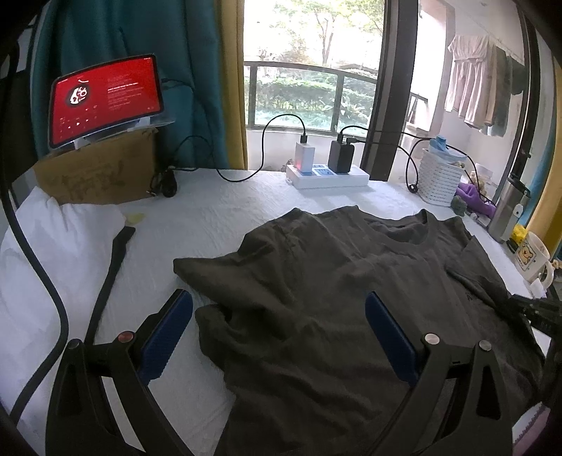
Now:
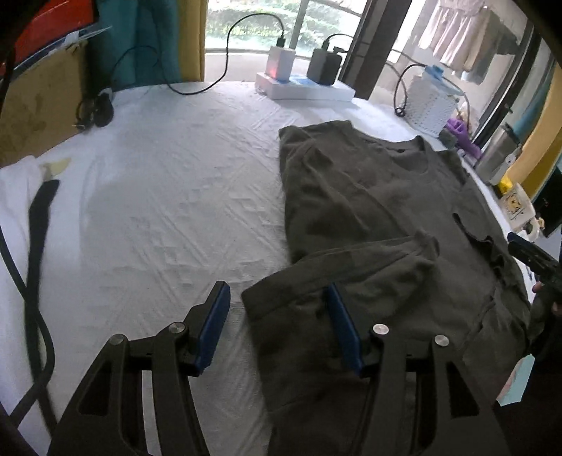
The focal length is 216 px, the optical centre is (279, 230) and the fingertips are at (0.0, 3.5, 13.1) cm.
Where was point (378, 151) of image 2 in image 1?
[377, 229]
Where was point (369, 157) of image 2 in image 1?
[367, 235]
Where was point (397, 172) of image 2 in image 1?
[390, 245]
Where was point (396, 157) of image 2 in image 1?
[393, 232]
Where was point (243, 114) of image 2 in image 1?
[271, 203]
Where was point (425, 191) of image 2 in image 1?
[417, 258]
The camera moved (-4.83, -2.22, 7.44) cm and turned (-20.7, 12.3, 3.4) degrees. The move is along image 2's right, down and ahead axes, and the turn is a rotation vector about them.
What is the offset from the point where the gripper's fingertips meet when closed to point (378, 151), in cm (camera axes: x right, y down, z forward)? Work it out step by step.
Same point in image 1: (377, 229)
Lens distortion: too large to triangulate
Estimated depth ≈ 24.9 cm
Right of the camera ≈ 13.0 cm
Down from the camera ≈ -10.5 cm
From the fingertips = (right, down, depth) − fingertips = (13.0, -10.5, 24.9) − (0.0, 3.5, 13.1) = (13.0, -14.0, 11.8) cm
Between the fingers? no
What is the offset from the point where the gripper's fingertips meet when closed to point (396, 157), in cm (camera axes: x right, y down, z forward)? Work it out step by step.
Same point in image 1: (393, 232)
Lens distortion: too large to triangulate
Estimated depth ≈ 24.8 cm
Right of the camera ≈ 15.6 cm
Down from the camera ≈ -9.9 cm
From the fingertips = (right, down, depth) − fingertips = (15.6, -9.9, 24.8) − (0.0, 3.5, 13.1) = (15.6, -13.4, 11.7) cm
Between the fingers? no
